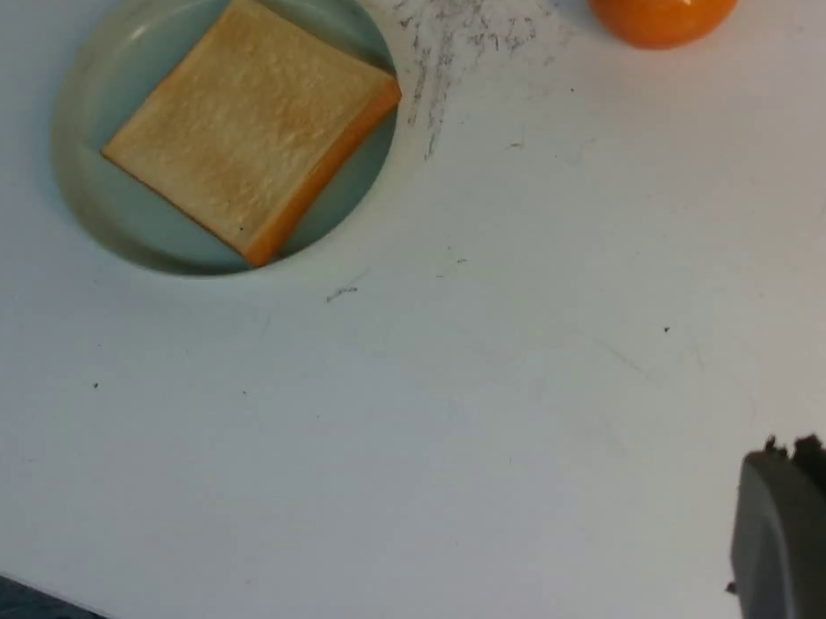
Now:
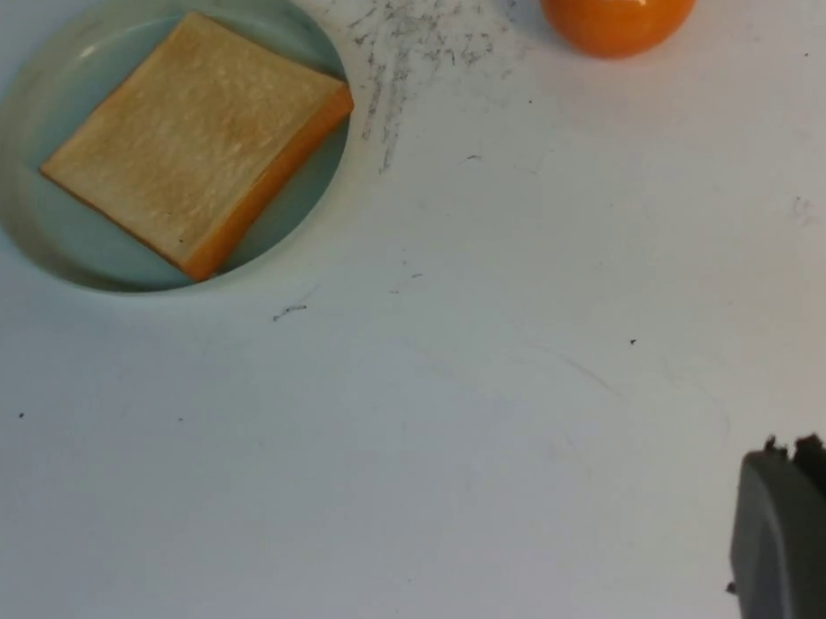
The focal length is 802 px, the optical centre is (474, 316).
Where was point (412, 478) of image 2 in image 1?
[456, 456]
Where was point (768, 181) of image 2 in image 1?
[803, 175]
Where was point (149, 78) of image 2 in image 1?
[203, 62]
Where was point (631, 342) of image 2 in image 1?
[665, 330]
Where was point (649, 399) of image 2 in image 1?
[679, 387]
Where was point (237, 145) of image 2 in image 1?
[292, 135]
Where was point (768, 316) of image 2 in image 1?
[796, 310]
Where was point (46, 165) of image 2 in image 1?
[107, 147]
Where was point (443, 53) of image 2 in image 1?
[487, 37]
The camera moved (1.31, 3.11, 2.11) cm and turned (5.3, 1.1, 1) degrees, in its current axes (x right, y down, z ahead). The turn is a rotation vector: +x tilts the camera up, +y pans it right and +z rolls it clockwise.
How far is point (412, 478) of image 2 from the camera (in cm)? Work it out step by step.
In image 1: (456, 456)
Lens distortion: small
With the camera's turn undone = (456, 456) rotated by (-5.3, -1.1, -1) degrees = (443, 534)
Disparity in y = 534 - 478 = 56 px
Pixels from centre = 534 - 316 = 218 px
Depth = (focal length × move down - pixels from centre × move ahead) / disparity = (802 × 3.11 - 218 × 2.11) / 56 = (2494.22 - 459.98) / 56 = 2034.24 / 56 = 36.3 cm
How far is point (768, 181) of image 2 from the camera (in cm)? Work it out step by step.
In image 1: (803, 175)
Lens distortion: small
With the camera's turn undone = (803, 175) rotated by (-5.3, -1.1, -1) degrees = (779, 246)
Disparity in y = 246 - 181 = 65 px
Pixels from centre = 246 - 316 = -70 px
Depth = (focal length × move down - pixels from centre × move ahead) / disparity = (802 × 3.11 - (-70) × 2.11) / 65 = (2494.22 - (-147.7)) / 65 = 2641.92 / 65 = 40.6 cm
